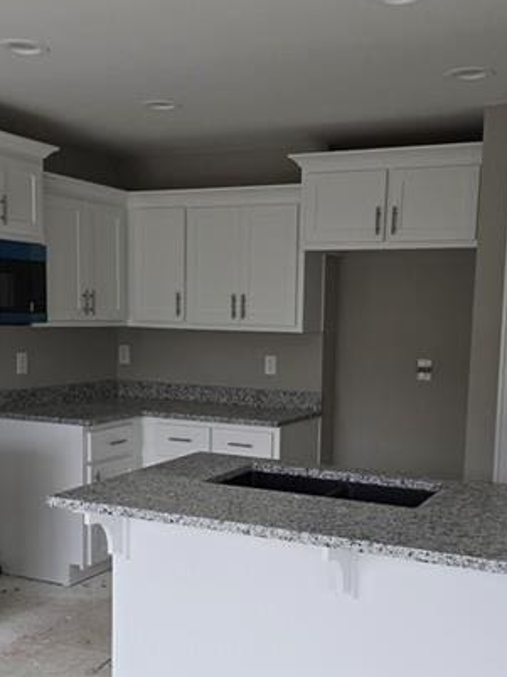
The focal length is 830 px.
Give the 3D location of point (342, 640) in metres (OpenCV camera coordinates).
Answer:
(0.27, 0.91, 2.45)

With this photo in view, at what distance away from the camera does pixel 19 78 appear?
11.9 feet

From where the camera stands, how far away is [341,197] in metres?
4.50

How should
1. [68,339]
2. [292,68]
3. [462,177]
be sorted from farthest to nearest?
[68,339] > [462,177] > [292,68]

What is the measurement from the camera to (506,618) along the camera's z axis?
2250 mm

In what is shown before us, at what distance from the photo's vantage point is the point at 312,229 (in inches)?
180

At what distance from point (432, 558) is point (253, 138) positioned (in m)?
3.28

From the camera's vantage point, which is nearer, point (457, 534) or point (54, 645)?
point (457, 534)

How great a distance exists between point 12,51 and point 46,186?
129cm

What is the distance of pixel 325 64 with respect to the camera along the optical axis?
338 cm

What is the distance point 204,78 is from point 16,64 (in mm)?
762

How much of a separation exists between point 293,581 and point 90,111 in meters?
2.69

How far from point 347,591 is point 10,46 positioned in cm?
230

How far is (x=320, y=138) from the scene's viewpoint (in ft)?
15.7

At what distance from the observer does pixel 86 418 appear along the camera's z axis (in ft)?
14.2

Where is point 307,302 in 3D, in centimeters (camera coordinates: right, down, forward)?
(30, -20, 475)

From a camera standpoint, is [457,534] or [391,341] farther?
[391,341]

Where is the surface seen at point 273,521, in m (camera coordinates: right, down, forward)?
(0.06, 0.53, 2.36)

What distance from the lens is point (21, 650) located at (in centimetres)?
347

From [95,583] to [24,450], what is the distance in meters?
0.81

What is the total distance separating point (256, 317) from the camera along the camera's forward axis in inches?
190

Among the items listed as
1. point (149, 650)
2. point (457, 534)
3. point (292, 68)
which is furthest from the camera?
point (292, 68)

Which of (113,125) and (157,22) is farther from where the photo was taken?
(113,125)
